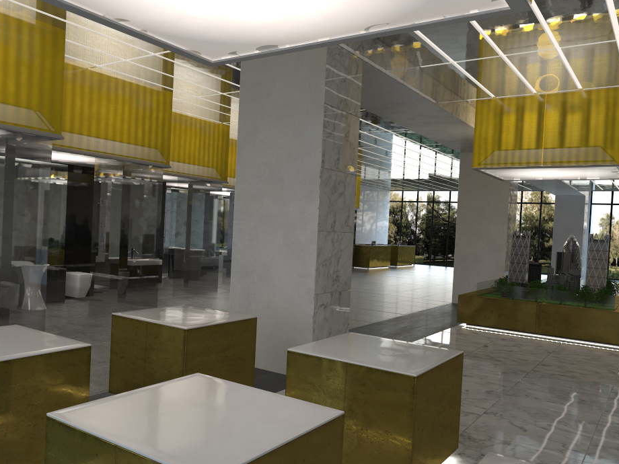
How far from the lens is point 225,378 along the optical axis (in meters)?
7.32

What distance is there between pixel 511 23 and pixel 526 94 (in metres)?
5.48

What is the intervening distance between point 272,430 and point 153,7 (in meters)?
3.39

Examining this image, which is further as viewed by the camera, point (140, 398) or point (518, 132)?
point (518, 132)

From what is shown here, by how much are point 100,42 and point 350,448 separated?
8975 millimetres

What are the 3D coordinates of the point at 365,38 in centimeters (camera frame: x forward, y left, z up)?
(545, -48, 174)

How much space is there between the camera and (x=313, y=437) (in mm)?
3677

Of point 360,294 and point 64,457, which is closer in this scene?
point 64,457

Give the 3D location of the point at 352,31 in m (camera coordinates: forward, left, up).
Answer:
(5.31, -0.36, 1.77)

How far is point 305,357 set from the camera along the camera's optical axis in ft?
19.2

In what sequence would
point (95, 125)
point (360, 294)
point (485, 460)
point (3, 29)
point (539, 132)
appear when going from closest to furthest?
point (485, 460) < point (3, 29) < point (95, 125) < point (539, 132) < point (360, 294)

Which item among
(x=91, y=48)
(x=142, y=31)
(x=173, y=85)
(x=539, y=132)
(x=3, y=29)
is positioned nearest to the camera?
(x=142, y=31)

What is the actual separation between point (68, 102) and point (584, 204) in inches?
1450

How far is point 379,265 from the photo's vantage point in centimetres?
4091

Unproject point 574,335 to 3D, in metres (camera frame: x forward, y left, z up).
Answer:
(15.38, -6.07, -2.47)

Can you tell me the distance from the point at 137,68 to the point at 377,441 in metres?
10.2

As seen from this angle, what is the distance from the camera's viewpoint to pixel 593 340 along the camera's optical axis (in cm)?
1521

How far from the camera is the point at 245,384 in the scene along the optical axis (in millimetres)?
7739

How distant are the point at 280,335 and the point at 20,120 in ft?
19.1

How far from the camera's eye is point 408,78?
40.9ft

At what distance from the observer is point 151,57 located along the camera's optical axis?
39.0 feet

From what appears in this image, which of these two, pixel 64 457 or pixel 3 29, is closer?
pixel 64 457

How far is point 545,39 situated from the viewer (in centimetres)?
1127
